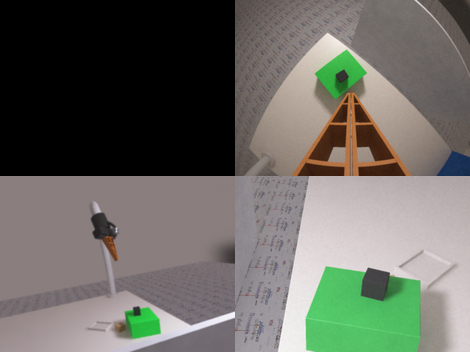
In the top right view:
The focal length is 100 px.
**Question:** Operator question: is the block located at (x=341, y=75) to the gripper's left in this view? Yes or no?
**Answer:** Yes.

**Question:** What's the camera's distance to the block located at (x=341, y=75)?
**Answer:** 34.4 centimeters.

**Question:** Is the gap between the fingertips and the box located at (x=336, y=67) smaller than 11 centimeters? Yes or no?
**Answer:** No.

